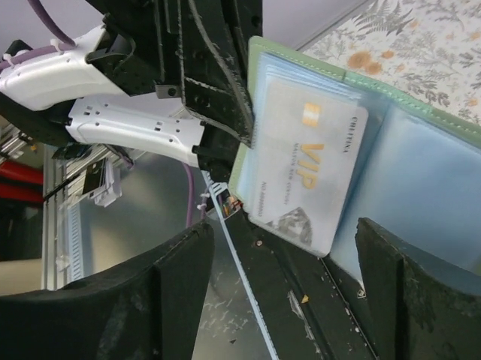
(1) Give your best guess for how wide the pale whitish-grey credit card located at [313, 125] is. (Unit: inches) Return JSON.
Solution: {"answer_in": 2.1}
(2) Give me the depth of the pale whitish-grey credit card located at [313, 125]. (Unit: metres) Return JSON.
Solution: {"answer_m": 0.157}
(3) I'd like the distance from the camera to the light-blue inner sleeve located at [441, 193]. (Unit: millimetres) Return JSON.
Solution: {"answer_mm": 132}
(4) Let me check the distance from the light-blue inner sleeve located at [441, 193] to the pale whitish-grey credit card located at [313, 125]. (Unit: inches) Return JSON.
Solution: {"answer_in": 2.6}
